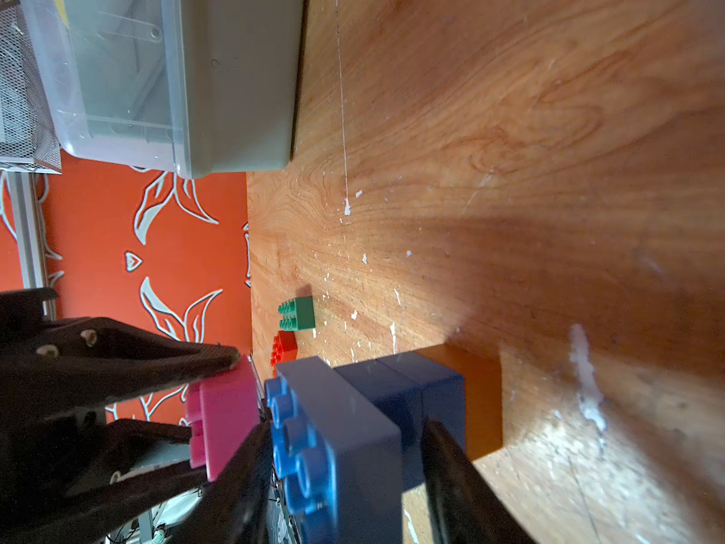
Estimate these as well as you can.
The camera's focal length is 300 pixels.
Q: please estimate depth for the spot at pixel (2, 366)
a: 0.053m
b: 0.095m
A: b
Q: please estimate depth for the spot at pixel (330, 512)
a: 0.142m
b: 0.073m
A: b
Q: please estimate depth for the spot at pixel (421, 95)
a: 0.152m
b: 0.334m
c: 1.598m
d: 0.730m
A: a
Q: please estimate depth for the spot at pixel (596, 500)
a: 0.095m
b: 0.153m
c: 0.248m
A: a
Q: please estimate depth for the spot at pixel (315, 38)
a: 0.765m
b: 0.273m
c: 0.163m
d: 0.457m
A: b
Q: please estimate depth for the spot at pixel (165, 350)
a: 0.078m
b: 0.133m
c: 0.229m
A: b
Q: Find the distance between the spot at pixel (454, 491) and the camera.
a: 0.035m
b: 0.074m
A: b
